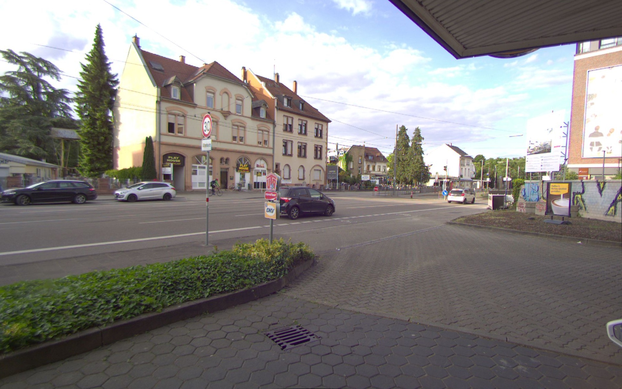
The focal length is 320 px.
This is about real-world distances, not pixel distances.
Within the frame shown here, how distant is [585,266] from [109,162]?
46.4 meters

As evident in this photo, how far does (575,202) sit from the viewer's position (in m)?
16.6

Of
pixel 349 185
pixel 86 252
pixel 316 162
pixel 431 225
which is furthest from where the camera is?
pixel 349 185

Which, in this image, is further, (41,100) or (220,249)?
(41,100)

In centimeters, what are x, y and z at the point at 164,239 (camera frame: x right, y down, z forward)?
(-434, 119, 930)

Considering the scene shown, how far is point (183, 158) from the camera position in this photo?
3506 centimetres

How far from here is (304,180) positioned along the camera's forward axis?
158ft

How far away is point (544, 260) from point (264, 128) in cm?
3991

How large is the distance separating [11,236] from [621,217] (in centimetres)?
2205

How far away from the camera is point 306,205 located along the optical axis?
15.5 m

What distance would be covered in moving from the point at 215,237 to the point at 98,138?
38.8 metres

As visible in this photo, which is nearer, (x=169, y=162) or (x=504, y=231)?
(x=504, y=231)

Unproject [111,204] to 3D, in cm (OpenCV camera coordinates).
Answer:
(-1231, 42, 1947)

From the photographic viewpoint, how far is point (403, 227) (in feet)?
40.2

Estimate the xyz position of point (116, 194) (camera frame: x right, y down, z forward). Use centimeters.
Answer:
(-1461, -20, 2365)

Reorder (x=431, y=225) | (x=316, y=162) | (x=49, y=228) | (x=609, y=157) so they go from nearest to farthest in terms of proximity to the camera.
(x=49, y=228) < (x=431, y=225) < (x=609, y=157) < (x=316, y=162)

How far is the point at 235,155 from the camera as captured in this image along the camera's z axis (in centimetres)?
4002

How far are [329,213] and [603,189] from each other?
41.8 ft

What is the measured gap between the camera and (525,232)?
33.6 ft

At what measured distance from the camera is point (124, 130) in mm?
37477

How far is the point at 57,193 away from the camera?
20379 millimetres

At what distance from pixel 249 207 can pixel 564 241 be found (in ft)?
47.3

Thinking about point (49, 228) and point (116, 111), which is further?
point (116, 111)
